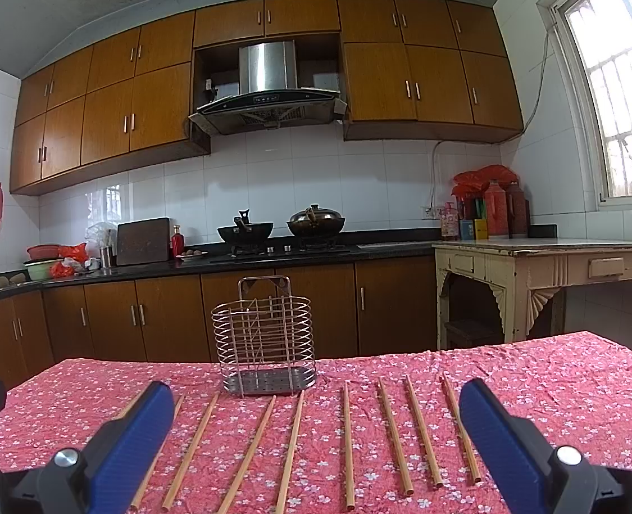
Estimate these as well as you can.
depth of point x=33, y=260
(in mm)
It's about 1847 millimeters away.
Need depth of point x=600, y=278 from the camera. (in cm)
78.8 centimeters or so.
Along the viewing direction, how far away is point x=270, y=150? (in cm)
It's about 210.8 centimeters away.
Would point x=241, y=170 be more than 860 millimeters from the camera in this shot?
Yes
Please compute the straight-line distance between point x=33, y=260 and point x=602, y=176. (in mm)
approx 3472 millimeters
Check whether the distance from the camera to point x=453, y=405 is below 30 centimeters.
No
